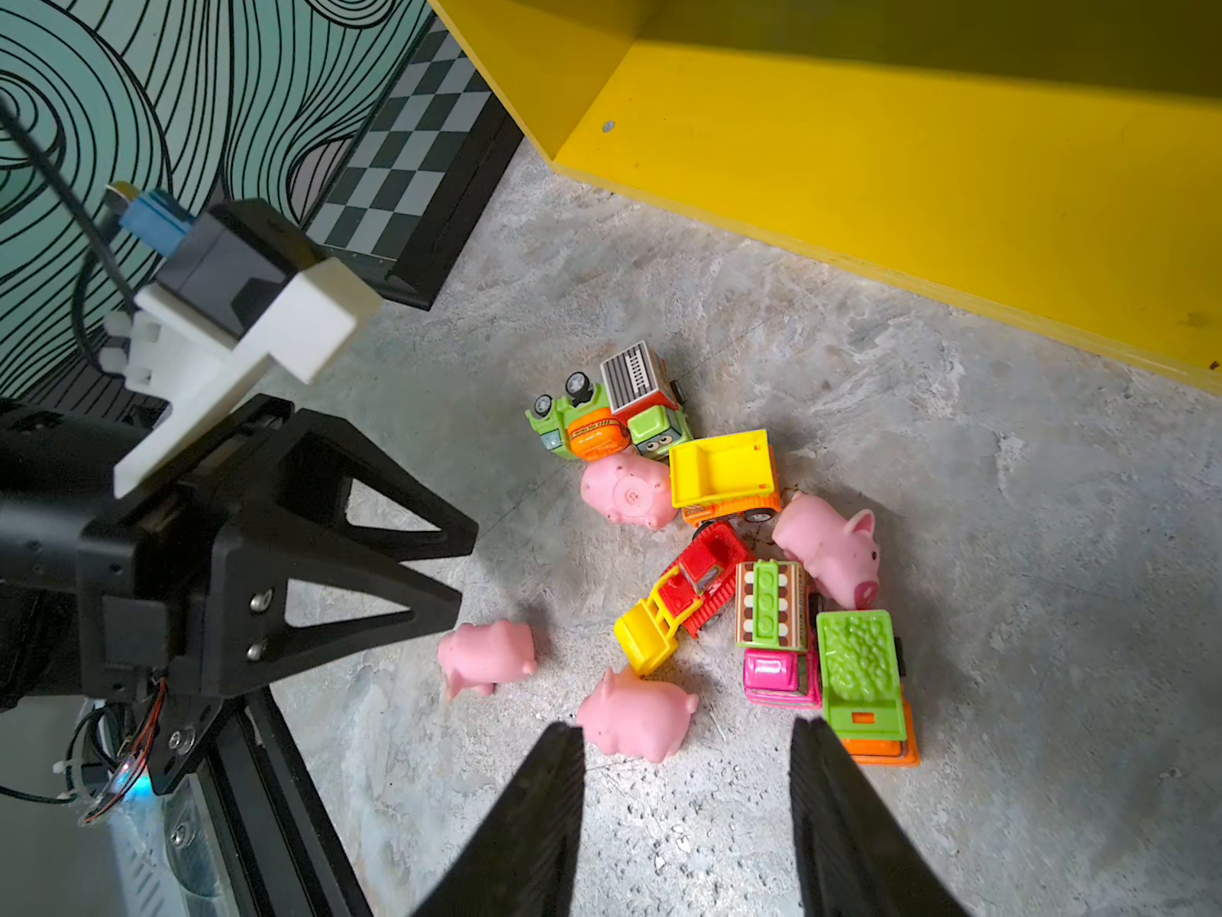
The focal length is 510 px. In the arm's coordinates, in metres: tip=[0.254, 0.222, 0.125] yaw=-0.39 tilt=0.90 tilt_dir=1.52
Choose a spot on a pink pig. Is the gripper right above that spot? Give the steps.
Pink pig: at (833, 545)
Spot straight below the gripper: (799, 705)
Error right in the picture ≈ 0.022 m
Error up in the picture ≈ 0.051 m
Picture right, in the arm's axes = (cos(yaw), sin(yaw)) = (cos(-0.39), sin(-0.39)) = (0.925, -0.380)
Picture up, in the arm's axes = (-sin(yaw), cos(yaw)) = (0.380, 0.925)
Move = error right × picture right + error up × picture up = 0.022 × (0.925, -0.380) + 0.051 × (0.380, 0.925) = (0.040, 0.039) m
Target = tip + move = (0.254, 0.222) + (0.040, 0.039) = (0.294, 0.261) m
Distance to move = √(0.040² + 0.039²) = 0.056 m
Lined up (within 0.02 m)? 0.056 ≥ 0.02, so no
